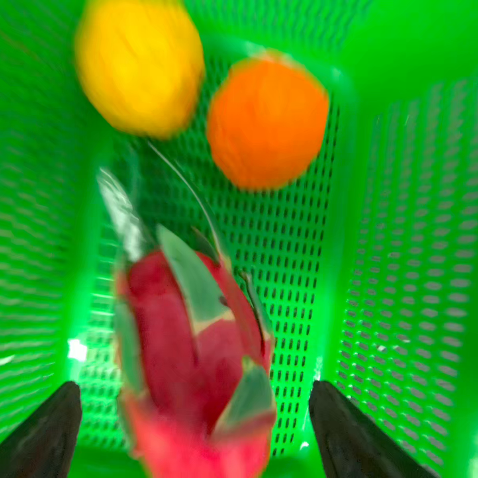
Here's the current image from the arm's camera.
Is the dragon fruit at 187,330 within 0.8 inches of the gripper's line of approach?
Yes.
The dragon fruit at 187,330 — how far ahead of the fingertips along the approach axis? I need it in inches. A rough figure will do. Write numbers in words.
One inch.
